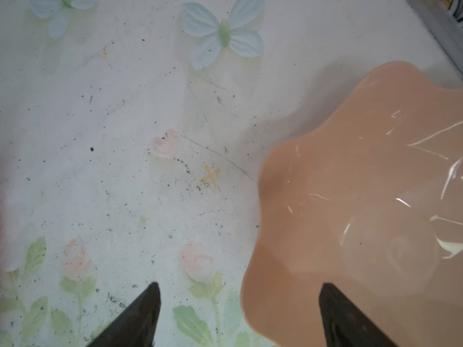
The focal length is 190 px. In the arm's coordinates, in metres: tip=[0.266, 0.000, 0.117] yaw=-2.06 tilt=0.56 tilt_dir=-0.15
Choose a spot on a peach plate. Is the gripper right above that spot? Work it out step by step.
Peach plate: at (389, 180)
Where the gripper would land: (252, 258)
Error right in the picture ≈ 0.123 m
Error up in the picture ≈ 0.059 m
Picture right, in the arm's axes = (cos(yaw), sin(yaw)) = (cos(-2.06), sin(-2.06)) = (-0.470, -0.883)
Picture up, in the arm's axes = (-sin(yaw), cos(yaw)) = (0.883, -0.470)
Move = error right · picture right + error up · picture up = 0.123 · (-0.470, -0.883) + 0.059 · (0.883, -0.470) = (-0.006, -0.136) m
Goal = tip + move = (0.266, 0.000) + (-0.006, -0.136) = (0.260, -0.136) m
Length of the move = √((-0.006)² + (-0.136)²) = 0.136 m
Lined up (within 0.02 m)? 0.136 ≥ 0.02, so no
